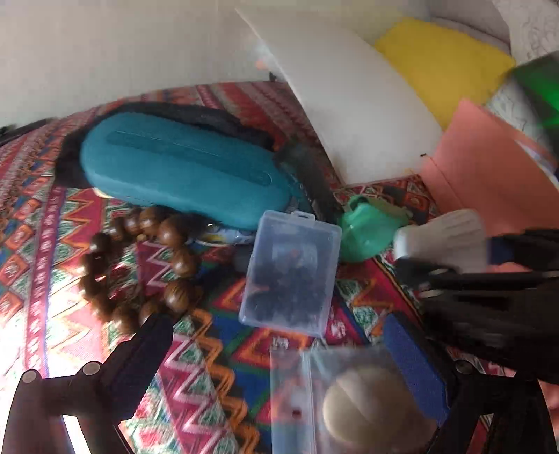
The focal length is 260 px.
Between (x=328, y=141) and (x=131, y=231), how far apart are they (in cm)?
21.2

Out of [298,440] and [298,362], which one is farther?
[298,362]

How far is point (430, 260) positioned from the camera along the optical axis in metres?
0.138

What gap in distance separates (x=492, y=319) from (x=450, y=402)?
0.153 feet

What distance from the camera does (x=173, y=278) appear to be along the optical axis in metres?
0.157

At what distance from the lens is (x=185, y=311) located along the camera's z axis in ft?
0.474

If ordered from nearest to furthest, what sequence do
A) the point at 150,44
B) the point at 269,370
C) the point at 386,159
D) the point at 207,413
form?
1. the point at 207,413
2. the point at 269,370
3. the point at 386,159
4. the point at 150,44

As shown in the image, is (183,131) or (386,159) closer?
(183,131)

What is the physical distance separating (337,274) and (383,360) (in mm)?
68

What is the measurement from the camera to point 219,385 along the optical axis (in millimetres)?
120

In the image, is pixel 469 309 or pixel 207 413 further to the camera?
pixel 207 413

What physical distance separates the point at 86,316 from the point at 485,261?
0.837ft

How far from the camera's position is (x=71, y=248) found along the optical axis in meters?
0.156

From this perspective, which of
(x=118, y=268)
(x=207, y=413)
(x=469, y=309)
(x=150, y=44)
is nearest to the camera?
(x=469, y=309)

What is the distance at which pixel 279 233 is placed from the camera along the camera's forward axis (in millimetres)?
151

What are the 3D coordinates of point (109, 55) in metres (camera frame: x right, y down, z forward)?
(-0.340, -0.369, 0.348)

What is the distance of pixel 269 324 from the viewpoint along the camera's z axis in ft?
0.460

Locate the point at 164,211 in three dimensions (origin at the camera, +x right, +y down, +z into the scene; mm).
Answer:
(-73, -17, 157)

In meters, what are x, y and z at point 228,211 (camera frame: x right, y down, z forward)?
(-0.030, -0.016, 0.160)

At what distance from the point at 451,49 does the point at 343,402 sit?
675mm

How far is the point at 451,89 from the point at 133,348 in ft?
2.010

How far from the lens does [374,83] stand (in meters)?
0.349

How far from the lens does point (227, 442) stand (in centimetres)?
10.0
